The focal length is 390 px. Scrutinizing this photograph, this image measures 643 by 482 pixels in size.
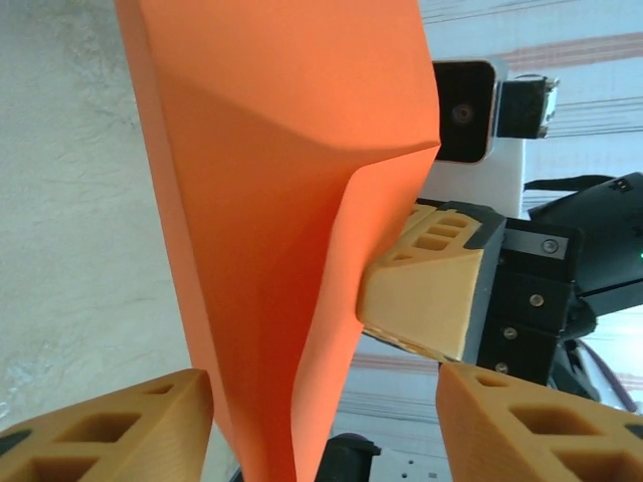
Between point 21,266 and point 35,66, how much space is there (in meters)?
0.116

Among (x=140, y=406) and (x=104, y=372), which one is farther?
(x=104, y=372)

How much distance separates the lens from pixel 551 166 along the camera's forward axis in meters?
0.608

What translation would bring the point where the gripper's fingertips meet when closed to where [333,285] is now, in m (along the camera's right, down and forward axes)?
(0.003, -0.022, 0.007)

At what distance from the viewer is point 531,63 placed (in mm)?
591

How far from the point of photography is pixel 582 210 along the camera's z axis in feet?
0.679

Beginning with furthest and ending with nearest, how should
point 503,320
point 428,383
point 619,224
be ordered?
point 428,383 → point 619,224 → point 503,320

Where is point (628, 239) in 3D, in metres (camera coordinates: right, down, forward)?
(0.155, 0.000, 0.193)

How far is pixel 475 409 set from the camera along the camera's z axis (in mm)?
72

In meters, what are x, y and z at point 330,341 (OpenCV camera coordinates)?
(0.003, 0.028, 0.105)

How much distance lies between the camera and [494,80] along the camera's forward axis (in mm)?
152

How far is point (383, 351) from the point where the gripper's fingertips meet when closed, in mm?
706

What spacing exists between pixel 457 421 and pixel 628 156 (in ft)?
2.230

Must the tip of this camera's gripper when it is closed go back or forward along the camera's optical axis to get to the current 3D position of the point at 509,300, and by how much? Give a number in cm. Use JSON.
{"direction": "forward", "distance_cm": 6.4}

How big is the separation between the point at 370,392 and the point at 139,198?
2.095 ft

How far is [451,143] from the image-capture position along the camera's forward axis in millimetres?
168

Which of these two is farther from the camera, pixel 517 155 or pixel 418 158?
pixel 517 155

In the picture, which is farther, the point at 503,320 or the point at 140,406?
the point at 503,320

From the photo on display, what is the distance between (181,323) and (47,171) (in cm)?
17.3

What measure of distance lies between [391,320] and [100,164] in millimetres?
246

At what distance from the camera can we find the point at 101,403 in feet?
0.243

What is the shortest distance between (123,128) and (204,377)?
0.258 m

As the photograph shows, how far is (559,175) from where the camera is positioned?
60.8 centimetres

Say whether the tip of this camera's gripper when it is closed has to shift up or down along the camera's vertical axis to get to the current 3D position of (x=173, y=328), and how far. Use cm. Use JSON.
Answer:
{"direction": "down", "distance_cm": 4.5}

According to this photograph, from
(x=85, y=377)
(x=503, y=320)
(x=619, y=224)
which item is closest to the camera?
(x=503, y=320)

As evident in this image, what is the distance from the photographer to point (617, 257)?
0.197 meters

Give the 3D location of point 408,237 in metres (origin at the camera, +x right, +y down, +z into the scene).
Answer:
(0.030, 0.000, 0.127)
